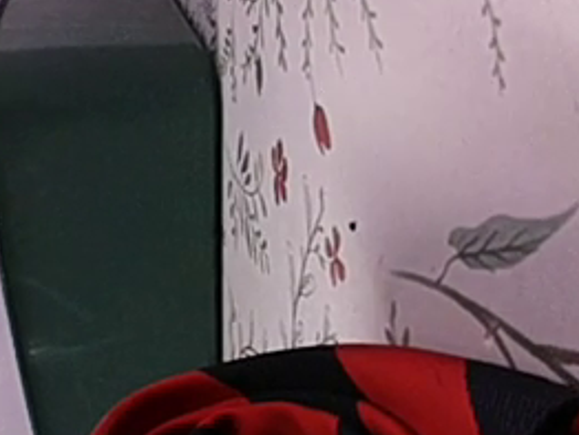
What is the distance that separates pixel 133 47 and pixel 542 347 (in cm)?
20.5

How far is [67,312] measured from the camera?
0.899 ft

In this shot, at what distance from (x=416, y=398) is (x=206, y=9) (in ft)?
0.729

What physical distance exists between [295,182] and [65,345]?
14.7cm

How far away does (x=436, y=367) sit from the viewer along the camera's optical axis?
0.302 feet

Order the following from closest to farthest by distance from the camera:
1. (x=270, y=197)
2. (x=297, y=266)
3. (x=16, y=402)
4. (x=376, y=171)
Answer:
(x=376, y=171) < (x=297, y=266) < (x=270, y=197) < (x=16, y=402)

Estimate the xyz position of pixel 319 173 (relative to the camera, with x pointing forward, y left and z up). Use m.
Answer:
(0.158, -0.006, 0.009)

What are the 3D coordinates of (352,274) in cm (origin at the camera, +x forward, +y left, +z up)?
(14.3, -1.2, -1.1)

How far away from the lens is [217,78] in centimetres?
25.9

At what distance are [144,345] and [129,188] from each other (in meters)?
0.069

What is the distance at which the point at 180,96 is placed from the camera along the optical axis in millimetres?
252

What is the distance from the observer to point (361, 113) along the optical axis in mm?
130

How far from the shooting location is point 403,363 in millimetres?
99

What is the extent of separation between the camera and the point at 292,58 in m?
0.170

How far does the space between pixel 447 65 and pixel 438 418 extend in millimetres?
45

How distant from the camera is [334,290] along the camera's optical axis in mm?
153

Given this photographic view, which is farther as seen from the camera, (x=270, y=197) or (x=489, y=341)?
(x=270, y=197)

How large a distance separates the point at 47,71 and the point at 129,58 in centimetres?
2.8

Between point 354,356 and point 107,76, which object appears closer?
point 354,356

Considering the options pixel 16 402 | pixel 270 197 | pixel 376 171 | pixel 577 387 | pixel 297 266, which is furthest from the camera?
pixel 16 402

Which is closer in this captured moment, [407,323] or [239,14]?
[407,323]

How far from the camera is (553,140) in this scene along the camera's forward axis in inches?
2.96

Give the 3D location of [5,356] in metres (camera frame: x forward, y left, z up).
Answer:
(0.693, 0.278, -0.131)
